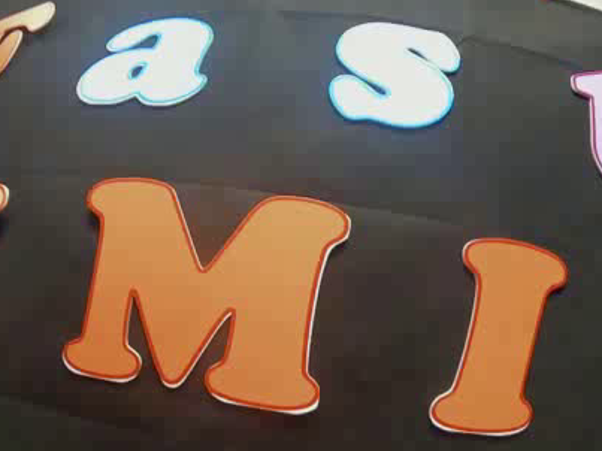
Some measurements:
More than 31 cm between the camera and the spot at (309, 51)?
Yes.
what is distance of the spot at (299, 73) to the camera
Approx. 68.5 cm.
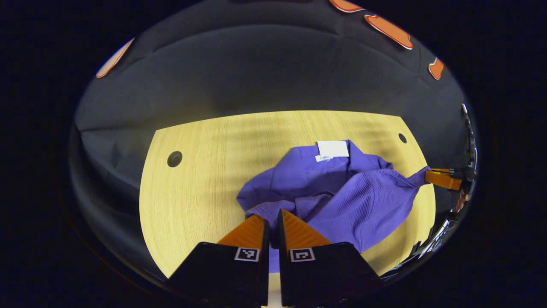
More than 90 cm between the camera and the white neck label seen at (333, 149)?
No.
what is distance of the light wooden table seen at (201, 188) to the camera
Approx. 31.7 cm.
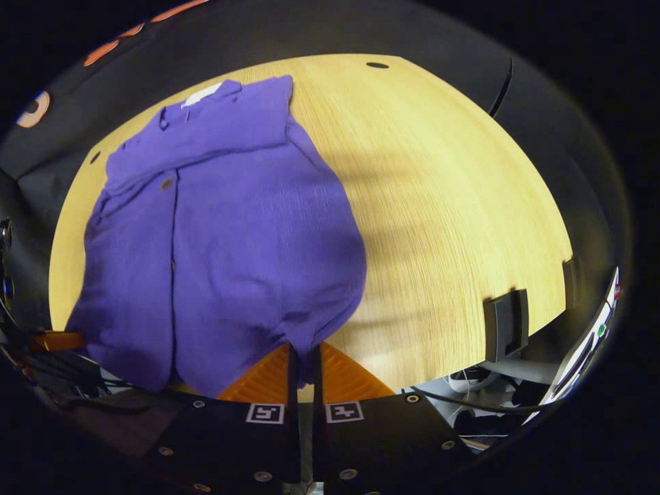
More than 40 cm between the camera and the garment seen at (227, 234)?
No.
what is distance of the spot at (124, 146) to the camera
Approx. 28.8 cm.
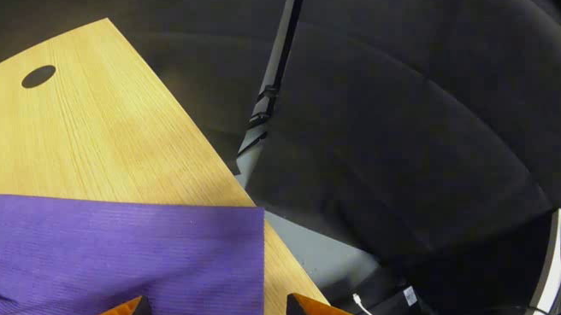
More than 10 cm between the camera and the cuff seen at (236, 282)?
Yes.
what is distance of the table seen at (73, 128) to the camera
Approx. 21.7 cm.
